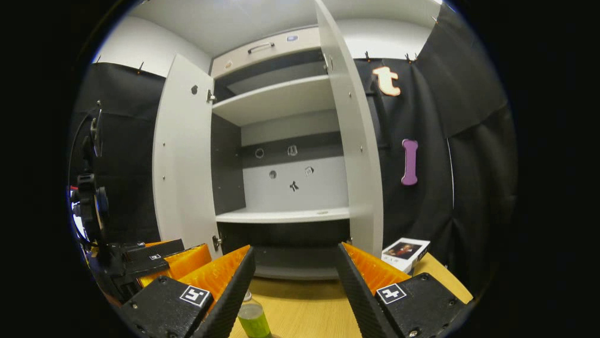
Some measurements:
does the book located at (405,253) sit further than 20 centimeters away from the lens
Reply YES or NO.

YES

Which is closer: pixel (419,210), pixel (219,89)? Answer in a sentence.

When pixel (419,210) and pixel (219,89) are compared by distance to the camera, the closer is pixel (219,89).

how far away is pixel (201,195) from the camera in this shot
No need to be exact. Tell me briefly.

The depth at pixel (201,195) is 56 centimeters.

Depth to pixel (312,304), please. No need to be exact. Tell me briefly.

Pixel (312,304) lies at roughly 35 centimeters from the camera.

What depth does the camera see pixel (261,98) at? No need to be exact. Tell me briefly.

From the lens, pixel (261,98) is about 62 centimeters away.

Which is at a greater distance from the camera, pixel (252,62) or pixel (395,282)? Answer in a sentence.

Between pixel (395,282) and pixel (252,62), the one that lies farther from the camera is pixel (252,62).

